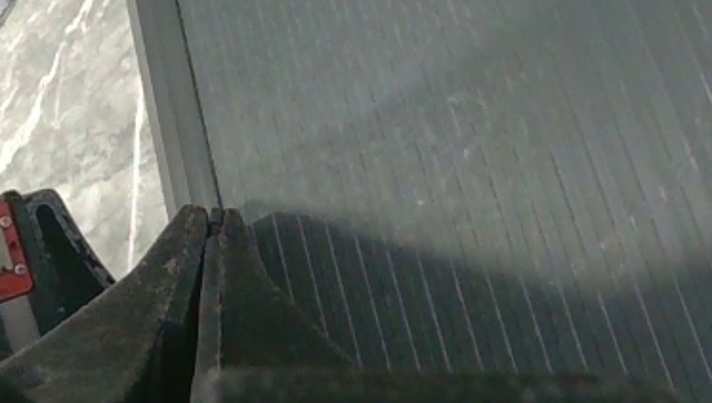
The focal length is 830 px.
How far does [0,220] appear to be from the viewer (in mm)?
162

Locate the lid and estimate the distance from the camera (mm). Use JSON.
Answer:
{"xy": [602, 12], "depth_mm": 124}

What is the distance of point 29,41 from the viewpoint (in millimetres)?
331

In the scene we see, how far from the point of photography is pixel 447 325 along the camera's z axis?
0.133 metres

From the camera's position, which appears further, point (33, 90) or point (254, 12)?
point (33, 90)

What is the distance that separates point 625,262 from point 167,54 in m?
0.094

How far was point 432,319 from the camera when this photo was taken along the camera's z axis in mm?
134

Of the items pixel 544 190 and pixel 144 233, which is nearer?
pixel 544 190

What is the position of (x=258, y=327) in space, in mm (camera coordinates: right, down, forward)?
(-11, 13, 90)

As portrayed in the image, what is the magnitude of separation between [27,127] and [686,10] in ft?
0.912

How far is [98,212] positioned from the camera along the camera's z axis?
12.06 inches

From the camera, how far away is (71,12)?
0.319 m

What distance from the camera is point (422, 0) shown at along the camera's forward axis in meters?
0.137

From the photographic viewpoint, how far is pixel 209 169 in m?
0.156

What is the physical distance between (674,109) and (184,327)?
2.88 inches

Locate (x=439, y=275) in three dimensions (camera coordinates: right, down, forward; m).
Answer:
(0.013, 0.011, 0.134)
